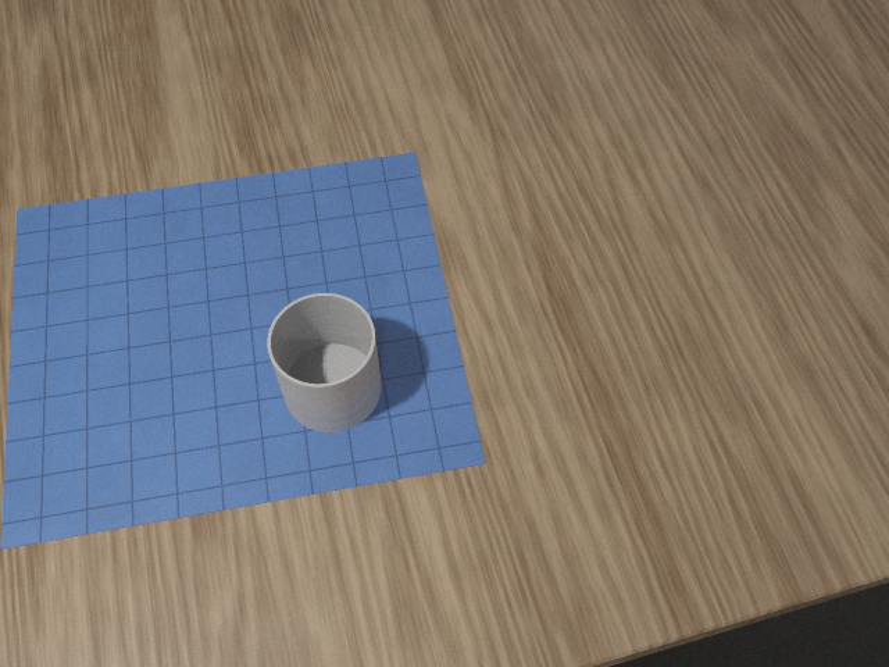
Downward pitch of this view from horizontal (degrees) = 60
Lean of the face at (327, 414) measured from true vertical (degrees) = 0
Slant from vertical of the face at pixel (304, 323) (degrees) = 0
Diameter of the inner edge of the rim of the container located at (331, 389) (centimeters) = 6.9
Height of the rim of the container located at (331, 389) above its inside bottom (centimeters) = 6.9
